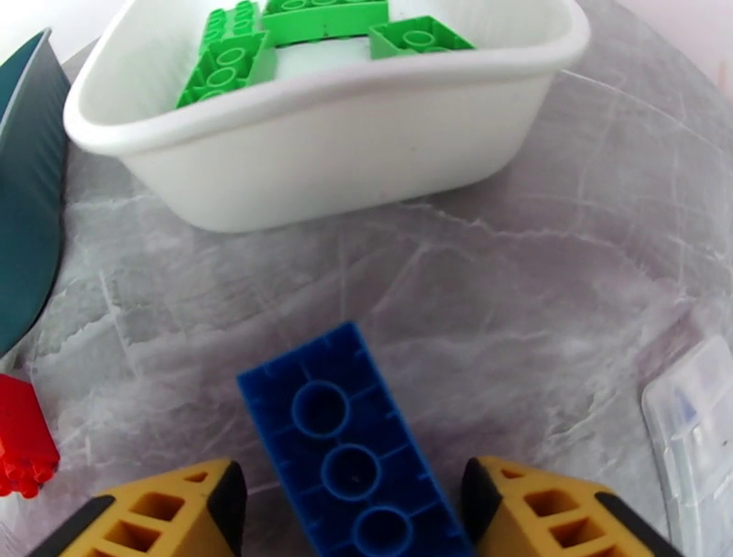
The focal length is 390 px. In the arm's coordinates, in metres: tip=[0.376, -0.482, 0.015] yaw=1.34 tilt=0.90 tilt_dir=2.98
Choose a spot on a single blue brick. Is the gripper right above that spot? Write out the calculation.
Single blue brick: at (348, 449)
Spot straight below the gripper: (364, 475)
Gap right in the picture: about -0.003 m
Gap up in the picture: about 0.008 m
Picture right, in the arm's axes = (cos(yaw), sin(yaw)) = (cos(1.34), sin(1.34)) = (0.229, 0.973)
Picture up, in the arm's axes = (-sin(yaw), cos(yaw)) = (-0.973, 0.229)
Move = gap right * picture right + gap up * picture up = -0.003 * (0.229, 0.973) + 0.008 * (-0.973, 0.229) = (-0.008, -0.001) m
Goal = tip + move = (0.376, -0.482) + (-0.008, -0.001) = (0.368, -0.483) m
Distance to move = sqrt((-0.008)^2 + (-0.001)^2) = 0.008 m
Lined up (within 0.02 m)? 0.008 < 0.02, so yes
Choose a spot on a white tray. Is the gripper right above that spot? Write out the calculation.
White tray: at (348, 151)
Spot straight below the gripper: (364, 475)
Gap right in the picture: about -0.001 m
Gap up in the picture: about 0.072 m
Picture right, in the arm's axes = (cos(yaw), sin(yaw)) = (cos(1.34), sin(1.34)) = (0.229, 0.973)
Picture up, in the arm's axes = (-sin(yaw), cos(yaw)) = (-0.973, 0.229)
Move = gap right * picture right + gap up * picture up = -0.001 * (0.229, 0.973) + 0.072 * (-0.973, 0.229) = (-0.070, 0.016) m
Goal = tip + move = (0.376, -0.482) + (-0.070, 0.016) = (0.306, -0.466) m
Distance to move = sqrt((-0.070)^2 + 0.016^2) = 0.072 m
Lined up (within 0.02 m)? 0.072 >= 0.02, so no
